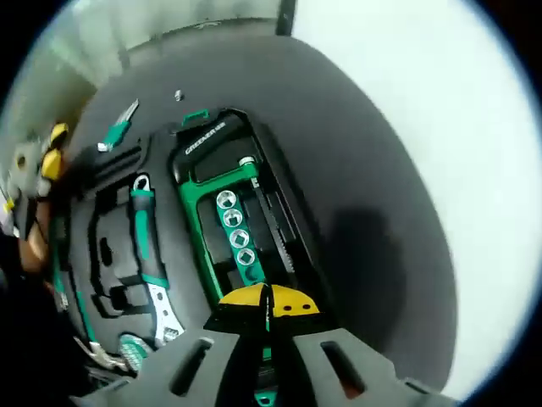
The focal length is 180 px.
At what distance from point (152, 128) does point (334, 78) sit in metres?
0.372

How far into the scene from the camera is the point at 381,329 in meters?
0.133

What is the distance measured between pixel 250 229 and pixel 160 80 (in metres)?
0.381

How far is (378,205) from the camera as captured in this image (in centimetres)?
19.3

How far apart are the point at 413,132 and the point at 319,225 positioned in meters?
0.267

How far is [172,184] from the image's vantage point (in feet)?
0.490

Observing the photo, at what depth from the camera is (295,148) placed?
21.4 centimetres

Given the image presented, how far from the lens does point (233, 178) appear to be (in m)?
0.160

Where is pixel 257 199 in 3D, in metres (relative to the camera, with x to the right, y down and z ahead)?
(-0.010, -0.003, 0.154)

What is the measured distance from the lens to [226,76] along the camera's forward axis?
0.271 meters

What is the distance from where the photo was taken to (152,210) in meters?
0.138

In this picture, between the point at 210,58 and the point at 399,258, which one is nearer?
the point at 399,258

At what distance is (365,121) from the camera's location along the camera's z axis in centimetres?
25.7

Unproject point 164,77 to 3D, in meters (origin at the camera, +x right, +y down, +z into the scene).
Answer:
(-0.231, -0.275, 0.272)

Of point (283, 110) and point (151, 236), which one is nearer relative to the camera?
point (151, 236)

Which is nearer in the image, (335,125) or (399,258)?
(399,258)

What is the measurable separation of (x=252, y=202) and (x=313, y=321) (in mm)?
109
